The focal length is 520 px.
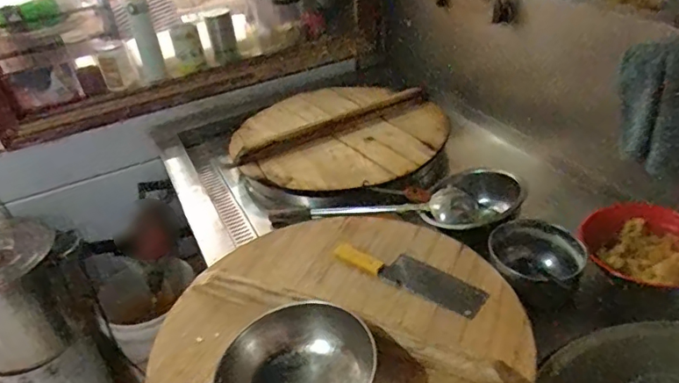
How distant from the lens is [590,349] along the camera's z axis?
30.74 inches

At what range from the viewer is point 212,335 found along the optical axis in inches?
33.26

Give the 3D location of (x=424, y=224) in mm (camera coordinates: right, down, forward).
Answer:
(168, 65, 1028)

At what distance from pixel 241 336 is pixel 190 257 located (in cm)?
112.6

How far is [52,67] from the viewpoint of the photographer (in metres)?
1.646

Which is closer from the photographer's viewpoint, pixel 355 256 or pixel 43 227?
pixel 355 256

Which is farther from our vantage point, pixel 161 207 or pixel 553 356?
pixel 161 207

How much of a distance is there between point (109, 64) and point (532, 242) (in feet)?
4.320

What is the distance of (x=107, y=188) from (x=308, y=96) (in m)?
0.720

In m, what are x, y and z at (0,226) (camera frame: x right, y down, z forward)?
(-1.000, 0.102, 1.531)

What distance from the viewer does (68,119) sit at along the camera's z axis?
1.545 meters

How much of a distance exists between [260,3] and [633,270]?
1.342m

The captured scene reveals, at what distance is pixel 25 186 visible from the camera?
1595mm

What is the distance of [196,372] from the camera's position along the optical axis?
0.784 m

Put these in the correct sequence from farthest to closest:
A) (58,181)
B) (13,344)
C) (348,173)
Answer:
(58,181)
(13,344)
(348,173)

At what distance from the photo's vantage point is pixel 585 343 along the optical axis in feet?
2.591

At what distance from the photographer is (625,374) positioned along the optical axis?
750mm

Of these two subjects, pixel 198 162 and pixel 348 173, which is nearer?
pixel 348 173

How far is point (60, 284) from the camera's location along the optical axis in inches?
58.50

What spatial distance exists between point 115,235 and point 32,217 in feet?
0.845

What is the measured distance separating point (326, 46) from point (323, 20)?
0.088m

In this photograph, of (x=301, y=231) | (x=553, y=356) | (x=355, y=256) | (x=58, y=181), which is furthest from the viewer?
(x=58, y=181)

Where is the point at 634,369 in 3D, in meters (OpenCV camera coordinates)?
(0.426, 0.256, 0.749)
